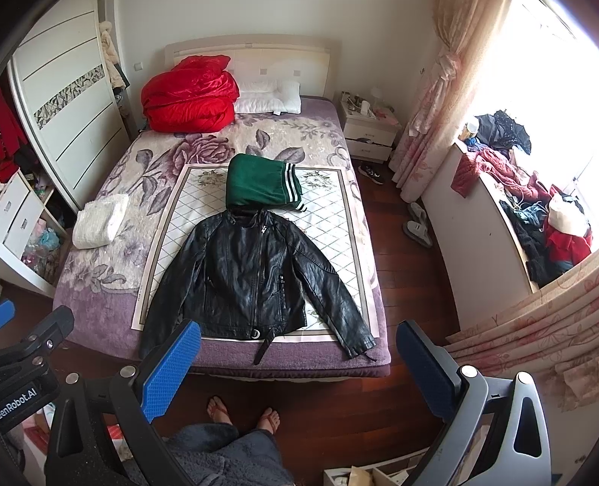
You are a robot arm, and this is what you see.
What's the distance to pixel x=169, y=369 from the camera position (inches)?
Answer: 3.0 in
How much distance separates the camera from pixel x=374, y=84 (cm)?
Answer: 139.8 cm
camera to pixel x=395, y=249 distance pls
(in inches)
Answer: 46.1 in
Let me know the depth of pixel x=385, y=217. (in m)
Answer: 1.298 m
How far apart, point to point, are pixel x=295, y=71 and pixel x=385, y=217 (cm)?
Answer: 117.1 cm
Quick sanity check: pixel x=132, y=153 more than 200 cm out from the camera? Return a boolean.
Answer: false
